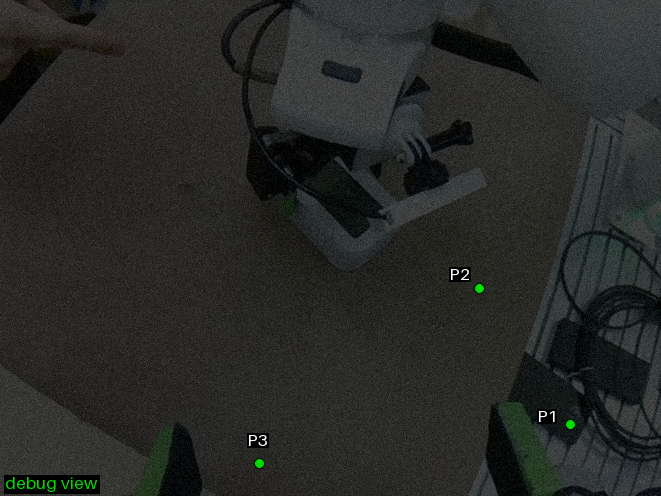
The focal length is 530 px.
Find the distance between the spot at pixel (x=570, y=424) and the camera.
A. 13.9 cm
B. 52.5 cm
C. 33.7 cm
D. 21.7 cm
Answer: B. 52.5 cm
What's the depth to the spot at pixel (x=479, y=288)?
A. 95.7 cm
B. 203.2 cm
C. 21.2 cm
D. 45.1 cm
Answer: D. 45.1 cm
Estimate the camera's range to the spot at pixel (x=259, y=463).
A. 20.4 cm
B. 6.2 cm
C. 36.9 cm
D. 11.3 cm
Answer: C. 36.9 cm
